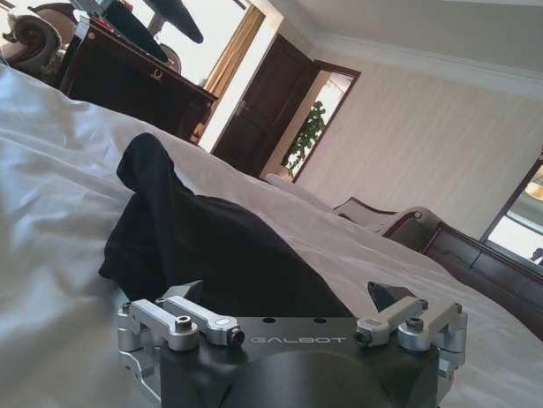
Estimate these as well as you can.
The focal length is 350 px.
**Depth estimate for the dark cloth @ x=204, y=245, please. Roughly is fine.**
29 centimeters

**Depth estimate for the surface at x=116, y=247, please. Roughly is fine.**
24 centimeters

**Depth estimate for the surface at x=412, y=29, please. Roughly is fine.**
362 centimeters

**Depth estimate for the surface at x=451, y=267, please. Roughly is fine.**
281 centimeters

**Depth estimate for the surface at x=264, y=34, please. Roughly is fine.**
452 centimeters

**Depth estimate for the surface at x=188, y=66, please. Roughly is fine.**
416 centimeters

